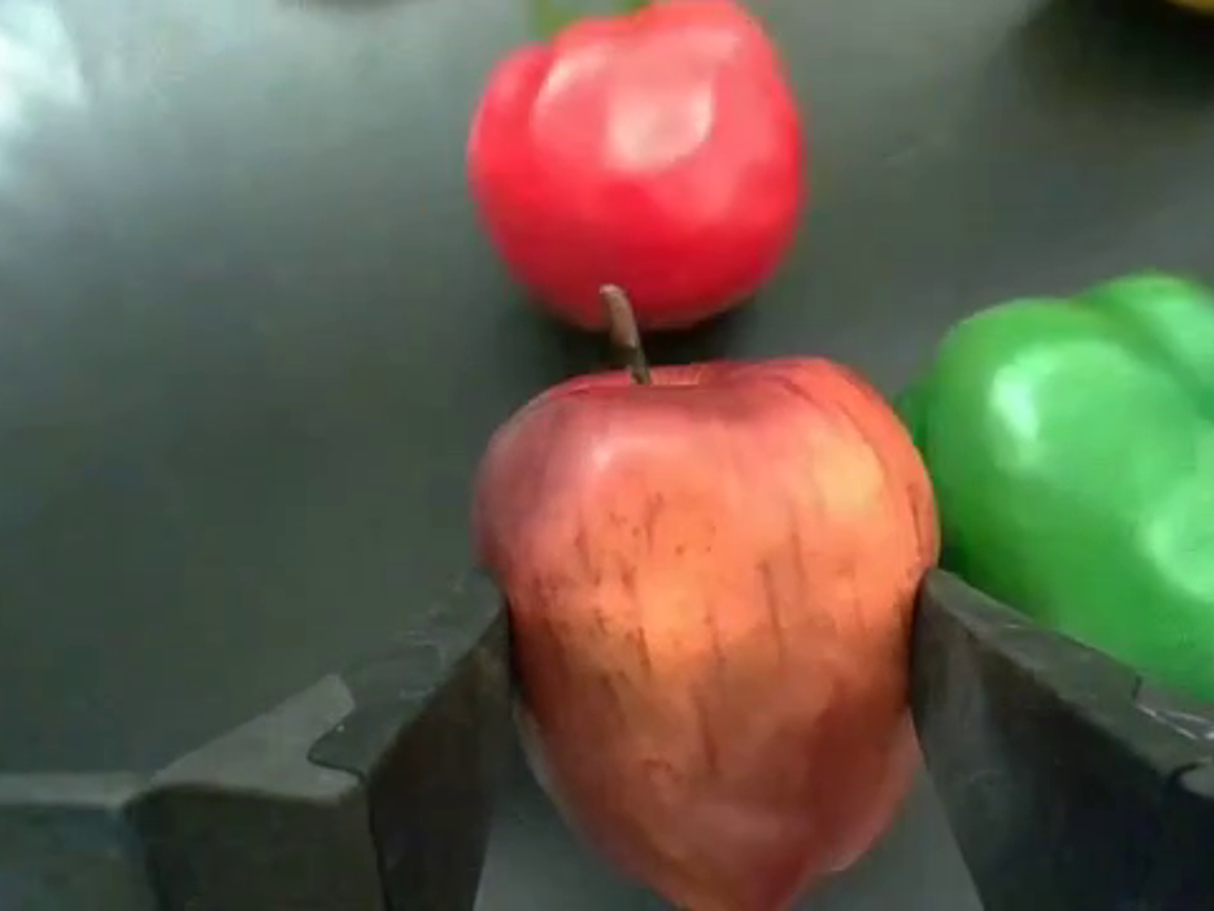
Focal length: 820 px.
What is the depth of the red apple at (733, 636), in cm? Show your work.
Actual size ≈ 4.6 cm
Opposite edges: (516, 658), (909, 620)
Size in pixels = √((909 − 516)² + (658 − 620)²) = 395 px
Depth = focal length × actual size ÷ size in pixels = 820 × 4.6 ÷ 395 = 9.5 cm
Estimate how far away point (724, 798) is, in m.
0.09
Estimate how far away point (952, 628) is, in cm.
8.8
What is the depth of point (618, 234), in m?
0.15
